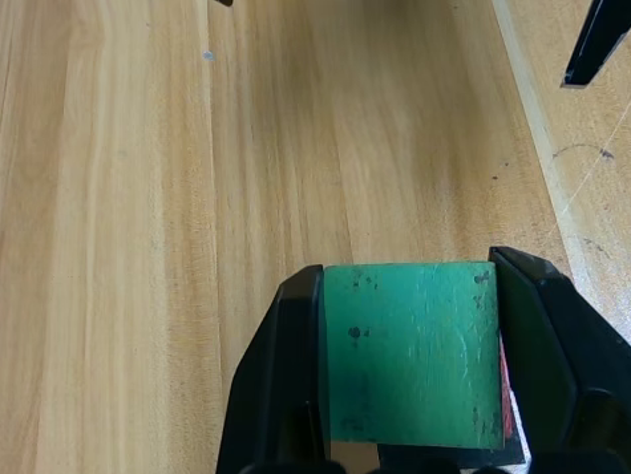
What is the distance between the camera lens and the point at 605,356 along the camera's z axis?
81 millimetres

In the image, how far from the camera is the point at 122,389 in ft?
0.713

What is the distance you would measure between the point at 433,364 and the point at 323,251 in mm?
109

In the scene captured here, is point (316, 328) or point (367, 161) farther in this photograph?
point (367, 161)

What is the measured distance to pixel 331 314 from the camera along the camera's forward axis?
129 mm

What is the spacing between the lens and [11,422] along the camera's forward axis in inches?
8.71

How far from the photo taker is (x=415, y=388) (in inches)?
4.66

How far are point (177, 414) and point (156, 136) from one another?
13.0 cm

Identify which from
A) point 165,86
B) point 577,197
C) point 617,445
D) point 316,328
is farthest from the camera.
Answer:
point 165,86

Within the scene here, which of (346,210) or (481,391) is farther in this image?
(346,210)

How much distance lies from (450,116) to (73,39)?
20.3 centimetres

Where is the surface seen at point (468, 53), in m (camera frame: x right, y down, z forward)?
(0.069, -0.083, 0.237)

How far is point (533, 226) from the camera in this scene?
0.671ft

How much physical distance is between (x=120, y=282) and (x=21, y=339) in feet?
0.164

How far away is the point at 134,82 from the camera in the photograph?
10.58 inches

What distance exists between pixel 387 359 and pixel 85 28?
0.844 ft

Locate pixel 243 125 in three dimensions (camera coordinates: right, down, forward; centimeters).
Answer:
(-3.3, -5.2, 25.0)

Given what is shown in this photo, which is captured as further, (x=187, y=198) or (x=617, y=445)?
(x=187, y=198)

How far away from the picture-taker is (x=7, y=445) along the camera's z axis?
218 millimetres

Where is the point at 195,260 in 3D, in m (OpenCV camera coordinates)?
(-0.052, 0.011, 0.231)

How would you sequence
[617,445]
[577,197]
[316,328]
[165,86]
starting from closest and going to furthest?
[617,445], [316,328], [577,197], [165,86]

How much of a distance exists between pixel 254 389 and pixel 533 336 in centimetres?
5.2

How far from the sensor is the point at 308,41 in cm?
25.7
